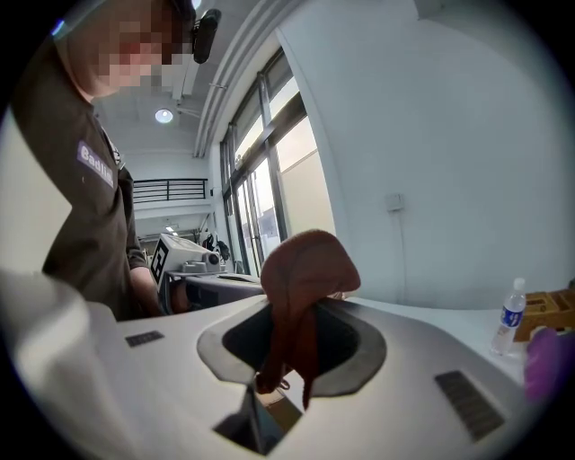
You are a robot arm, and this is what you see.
Give me the range from the camera to point (257, 122). Roughly is fine. about 2.1 metres
Camera-to-point (270, 127) range? Roughly is fine. about 1.6 metres
If you stretched a string from point (270, 127) straight to point (297, 310), how long would it be? Roughly is fine. about 2.1 metres
Given 0.04 metres, is point (297, 310) nearer the camera than that? no
